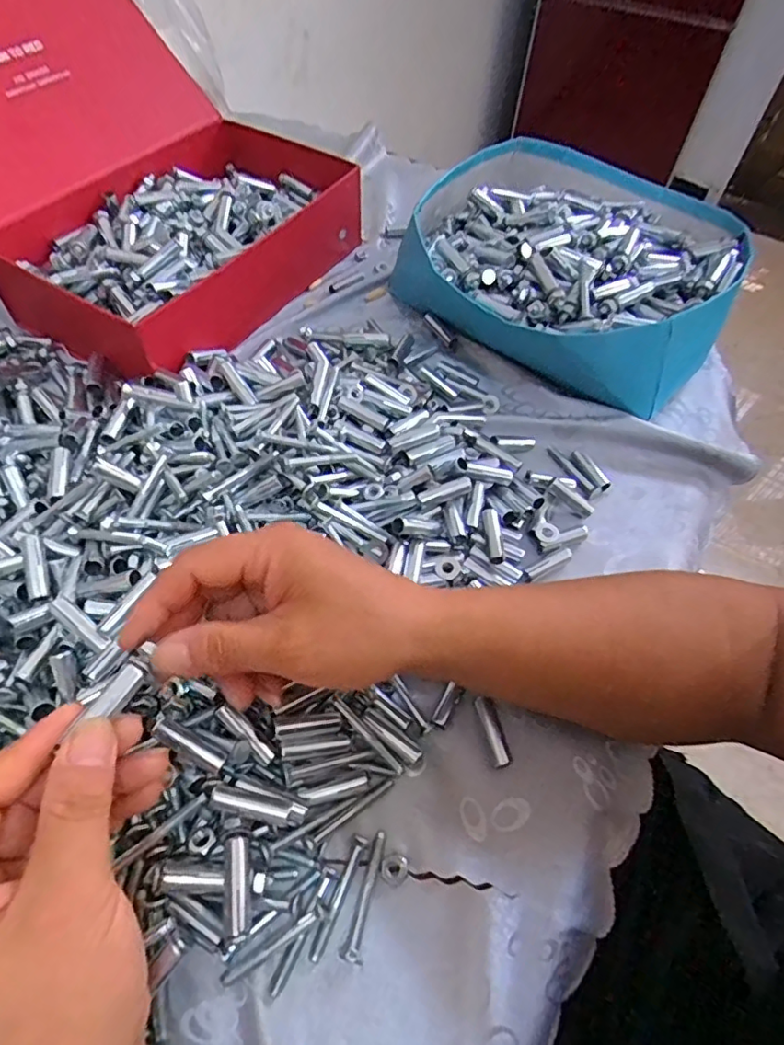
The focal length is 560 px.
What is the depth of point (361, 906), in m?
0.28
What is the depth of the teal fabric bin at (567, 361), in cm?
52.6
